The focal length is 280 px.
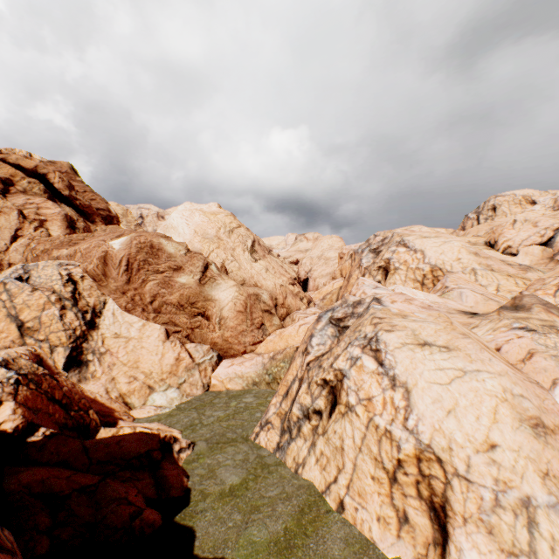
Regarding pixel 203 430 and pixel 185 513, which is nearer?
pixel 185 513

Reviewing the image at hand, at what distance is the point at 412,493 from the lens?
324 inches

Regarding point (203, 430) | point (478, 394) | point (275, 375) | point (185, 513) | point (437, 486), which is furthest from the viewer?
point (275, 375)

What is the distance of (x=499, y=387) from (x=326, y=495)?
692 cm

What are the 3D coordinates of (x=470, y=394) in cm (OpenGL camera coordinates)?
(597, -359, -874)

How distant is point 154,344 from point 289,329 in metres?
12.1

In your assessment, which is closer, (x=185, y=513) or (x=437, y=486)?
(x=437, y=486)

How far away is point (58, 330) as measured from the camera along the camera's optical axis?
20.2 m

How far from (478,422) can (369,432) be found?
125 inches

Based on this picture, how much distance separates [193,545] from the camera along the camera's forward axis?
26.8 feet

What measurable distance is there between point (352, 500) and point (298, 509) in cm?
187

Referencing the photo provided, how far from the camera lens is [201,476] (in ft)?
38.0

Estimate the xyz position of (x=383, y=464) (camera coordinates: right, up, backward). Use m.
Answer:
(3.21, -5.74, -8.68)

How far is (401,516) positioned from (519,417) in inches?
181

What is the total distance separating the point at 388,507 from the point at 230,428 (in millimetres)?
9751

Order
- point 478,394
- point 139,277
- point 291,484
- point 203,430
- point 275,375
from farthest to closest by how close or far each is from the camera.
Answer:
point 139,277
point 275,375
point 203,430
point 291,484
point 478,394

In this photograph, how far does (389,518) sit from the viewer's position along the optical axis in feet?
27.2

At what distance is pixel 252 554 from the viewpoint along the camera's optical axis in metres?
7.91

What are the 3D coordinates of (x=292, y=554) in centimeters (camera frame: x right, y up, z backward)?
(36, -772, -785)

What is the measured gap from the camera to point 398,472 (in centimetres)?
841

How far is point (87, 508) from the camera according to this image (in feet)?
29.2

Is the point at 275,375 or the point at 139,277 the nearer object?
the point at 275,375

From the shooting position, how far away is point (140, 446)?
1202 centimetres
